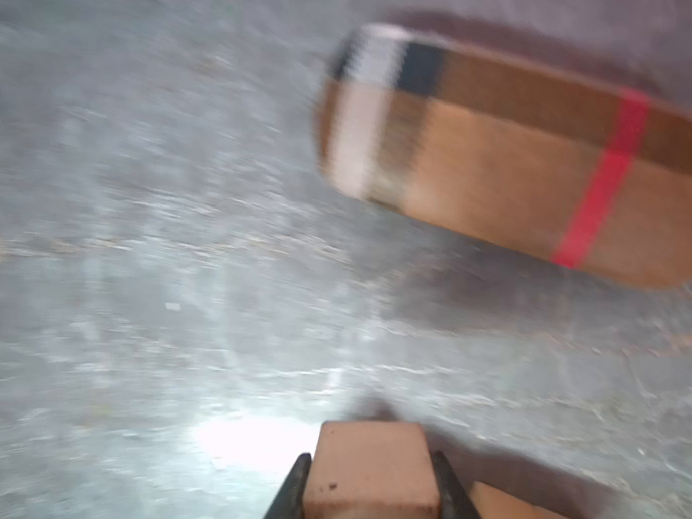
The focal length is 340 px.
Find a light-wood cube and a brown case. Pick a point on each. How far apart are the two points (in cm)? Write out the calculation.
Light-wood cube: pixel (372, 500), depth ≈ 7.6 cm
Brown case: pixel (556, 165), depth ≈ 11.8 cm
Difference across the image ≈ 10.6 cm
Depth difference = 11.8 − 7.6 = 4.2 cm
Distance = √(difference across the image² + depth difference²) = √(10.6² + 4.2²) = 11.4 cm
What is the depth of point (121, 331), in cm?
18.0
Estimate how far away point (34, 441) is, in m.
0.19
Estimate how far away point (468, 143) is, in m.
0.12
